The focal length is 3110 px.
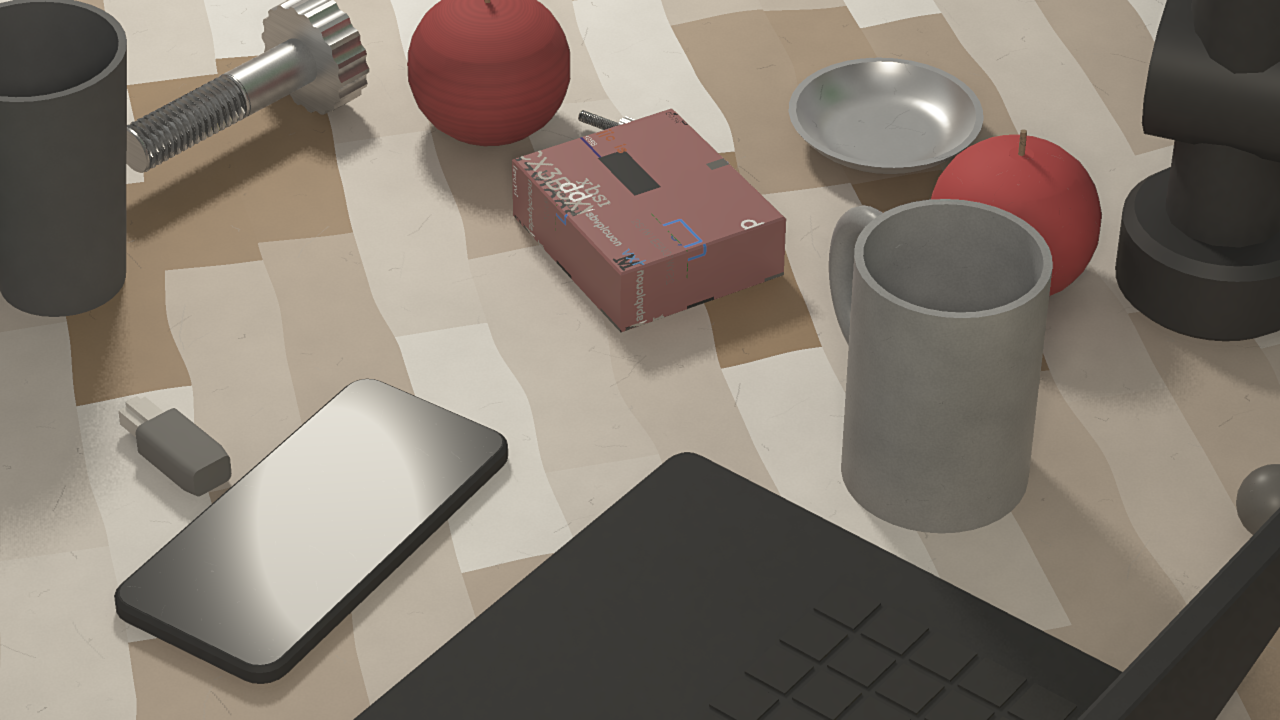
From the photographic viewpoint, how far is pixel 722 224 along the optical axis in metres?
1.166

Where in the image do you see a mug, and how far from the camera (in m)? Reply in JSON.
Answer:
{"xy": [935, 368], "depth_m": 1.029}

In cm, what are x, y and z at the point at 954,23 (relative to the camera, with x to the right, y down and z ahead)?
(13.4, -14.4, 132.7)

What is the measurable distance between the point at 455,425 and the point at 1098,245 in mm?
271

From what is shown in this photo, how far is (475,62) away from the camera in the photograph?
3.977 ft

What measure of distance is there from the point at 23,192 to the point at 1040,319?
36.9 cm

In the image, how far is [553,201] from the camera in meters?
1.177

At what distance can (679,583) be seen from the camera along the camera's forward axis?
1.036 metres

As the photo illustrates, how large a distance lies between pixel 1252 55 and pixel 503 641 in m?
0.335

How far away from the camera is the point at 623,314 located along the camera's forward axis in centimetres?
115.4

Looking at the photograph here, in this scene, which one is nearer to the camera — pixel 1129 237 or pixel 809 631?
pixel 809 631

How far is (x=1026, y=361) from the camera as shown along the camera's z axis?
104.1 cm

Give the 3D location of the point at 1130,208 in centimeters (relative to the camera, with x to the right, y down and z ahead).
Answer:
(18.4, -5.7, 116.6)

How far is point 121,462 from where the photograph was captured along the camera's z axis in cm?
110.0

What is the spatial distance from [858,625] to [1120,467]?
13.7 cm

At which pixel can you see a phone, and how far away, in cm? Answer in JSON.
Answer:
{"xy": [311, 530], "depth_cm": 106.1}

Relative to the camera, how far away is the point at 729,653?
3.315 ft

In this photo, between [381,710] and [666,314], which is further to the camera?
[666,314]

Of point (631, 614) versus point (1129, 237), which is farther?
point (1129, 237)
